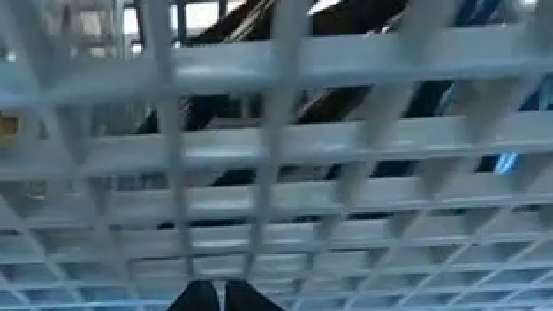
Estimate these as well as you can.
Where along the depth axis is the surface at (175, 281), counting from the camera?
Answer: 0.123 metres.
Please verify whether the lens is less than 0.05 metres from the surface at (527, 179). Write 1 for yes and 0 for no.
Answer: 0
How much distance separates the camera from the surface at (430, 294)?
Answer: 0.147 metres.
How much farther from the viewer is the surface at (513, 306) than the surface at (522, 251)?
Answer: 0.035 metres.
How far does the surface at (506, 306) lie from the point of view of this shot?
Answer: 0.158 metres.
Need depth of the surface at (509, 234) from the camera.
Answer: 0.115 metres.
